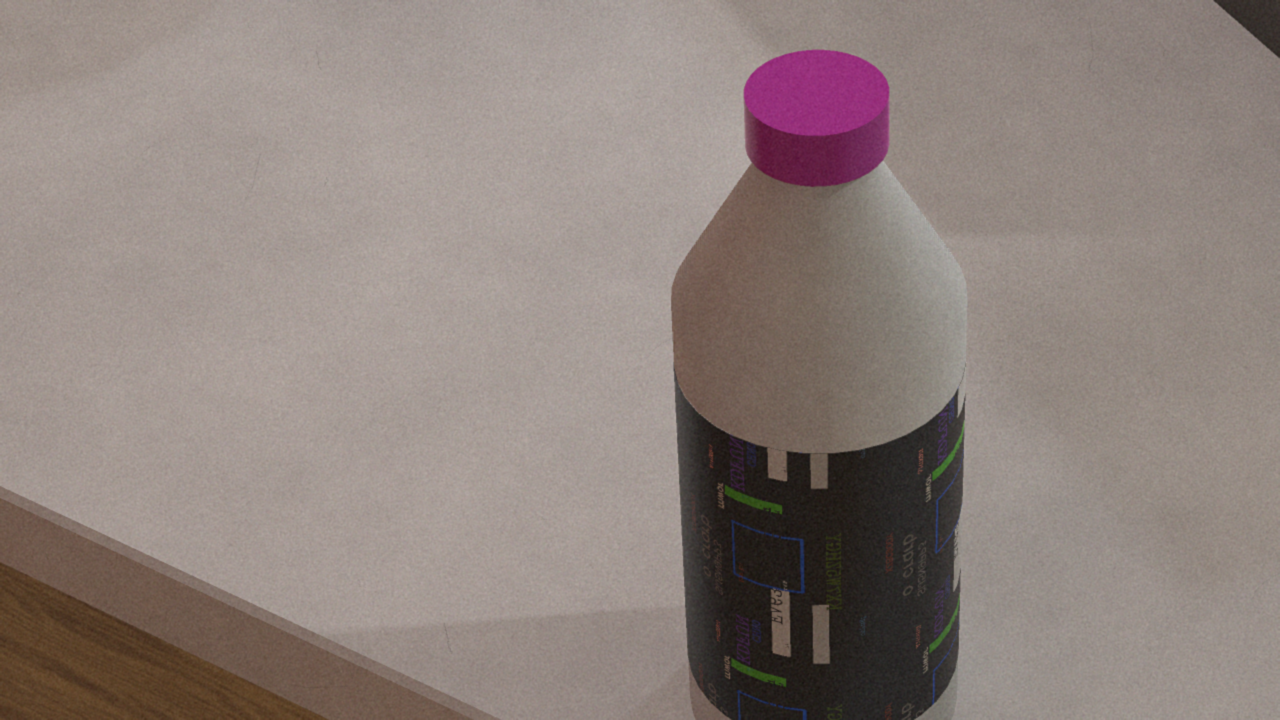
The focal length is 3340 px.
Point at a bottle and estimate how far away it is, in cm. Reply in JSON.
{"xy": [820, 419], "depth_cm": 70.2}
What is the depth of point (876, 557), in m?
0.731
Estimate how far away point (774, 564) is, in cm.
73.2
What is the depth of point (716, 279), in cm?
70.5
